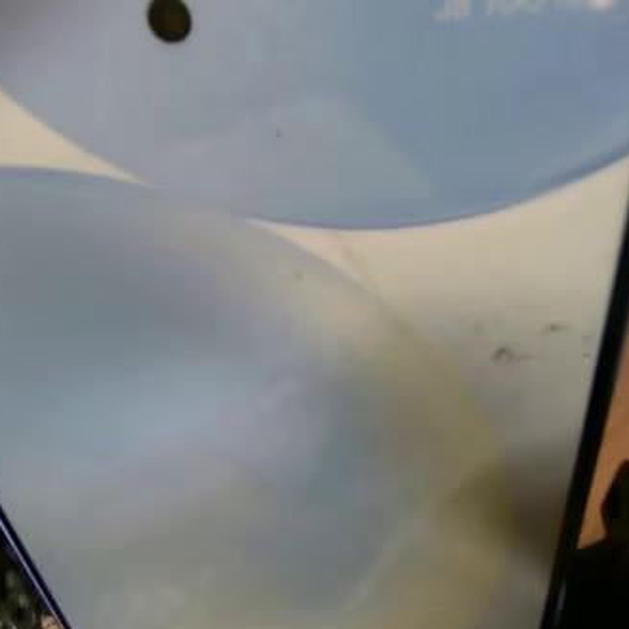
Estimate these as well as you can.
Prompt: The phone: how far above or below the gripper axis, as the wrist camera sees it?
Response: 56 mm up

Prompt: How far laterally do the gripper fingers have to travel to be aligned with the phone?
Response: 9 mm to the left

